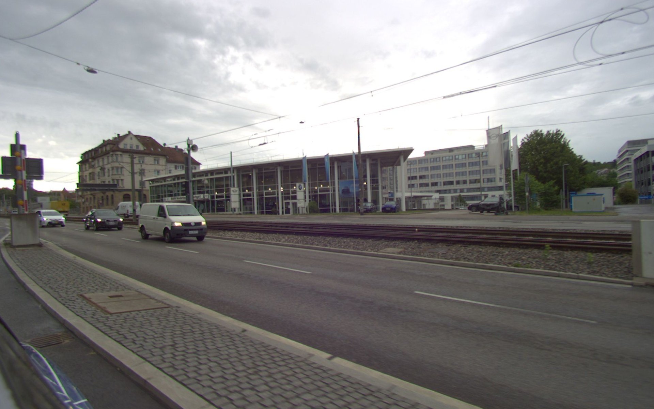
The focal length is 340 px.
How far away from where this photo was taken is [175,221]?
57.8 feet

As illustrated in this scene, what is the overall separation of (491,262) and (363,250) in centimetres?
452

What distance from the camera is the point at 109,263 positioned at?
11.1 meters

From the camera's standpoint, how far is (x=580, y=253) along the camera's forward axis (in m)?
9.76

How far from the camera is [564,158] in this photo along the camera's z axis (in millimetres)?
47551

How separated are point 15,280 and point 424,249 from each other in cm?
1143

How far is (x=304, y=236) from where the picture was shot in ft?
57.4

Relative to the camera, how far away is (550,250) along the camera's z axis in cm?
1043

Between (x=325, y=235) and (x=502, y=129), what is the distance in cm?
2401

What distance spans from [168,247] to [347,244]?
8110 mm

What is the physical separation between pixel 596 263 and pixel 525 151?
48.8 m

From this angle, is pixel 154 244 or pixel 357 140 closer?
pixel 154 244

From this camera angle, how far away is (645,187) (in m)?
76.3

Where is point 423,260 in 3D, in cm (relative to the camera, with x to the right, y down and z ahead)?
(325, 179, 1085)

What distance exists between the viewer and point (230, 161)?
59.3 m

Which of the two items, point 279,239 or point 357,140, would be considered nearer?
point 279,239

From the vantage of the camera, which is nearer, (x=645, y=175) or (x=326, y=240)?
(x=326, y=240)

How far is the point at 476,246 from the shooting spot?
1186cm

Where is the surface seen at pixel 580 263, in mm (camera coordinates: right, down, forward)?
(6763, 1534, 8882)

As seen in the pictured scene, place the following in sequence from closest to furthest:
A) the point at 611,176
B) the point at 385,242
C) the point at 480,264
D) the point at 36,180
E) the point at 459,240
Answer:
the point at 480,264
the point at 459,240
the point at 385,242
the point at 36,180
the point at 611,176

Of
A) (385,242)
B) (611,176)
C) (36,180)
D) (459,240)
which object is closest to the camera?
(459,240)

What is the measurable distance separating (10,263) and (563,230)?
2101 centimetres

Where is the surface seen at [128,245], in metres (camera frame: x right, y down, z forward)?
(-9.61, 2.03, 16.89)
